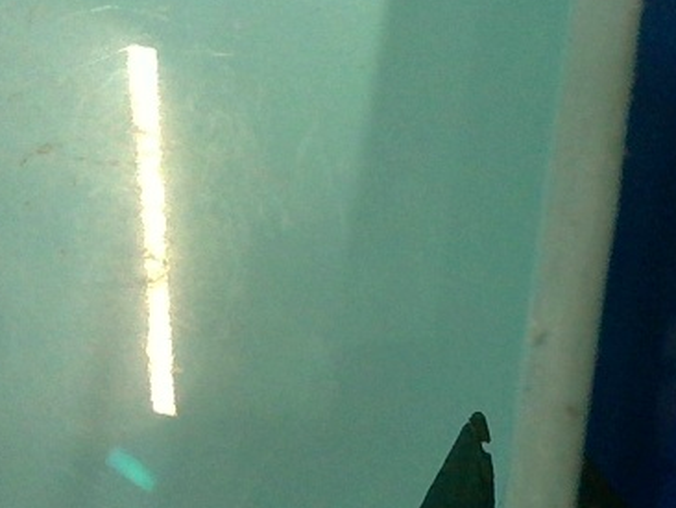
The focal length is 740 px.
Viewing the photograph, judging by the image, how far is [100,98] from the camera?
17.3 cm

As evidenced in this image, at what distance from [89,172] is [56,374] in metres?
0.05

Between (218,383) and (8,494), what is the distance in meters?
0.06

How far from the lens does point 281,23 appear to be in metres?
0.16

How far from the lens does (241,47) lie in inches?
6.39

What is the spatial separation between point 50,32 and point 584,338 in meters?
0.15

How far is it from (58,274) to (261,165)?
5.5cm

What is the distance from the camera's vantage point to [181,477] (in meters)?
0.16

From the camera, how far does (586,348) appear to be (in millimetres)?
73

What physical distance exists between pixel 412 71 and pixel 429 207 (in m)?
0.03

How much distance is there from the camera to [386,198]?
5.86 inches

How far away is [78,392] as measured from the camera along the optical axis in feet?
0.57

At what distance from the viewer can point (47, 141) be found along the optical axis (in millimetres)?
179

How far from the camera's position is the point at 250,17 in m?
0.16

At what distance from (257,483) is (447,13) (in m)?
0.10

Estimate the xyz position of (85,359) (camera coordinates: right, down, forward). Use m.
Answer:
(-0.055, 0.024, 0.172)

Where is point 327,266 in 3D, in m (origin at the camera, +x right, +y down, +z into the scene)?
(-0.002, 0.003, 0.152)

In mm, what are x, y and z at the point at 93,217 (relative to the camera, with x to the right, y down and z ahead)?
(-53, -8, 172)
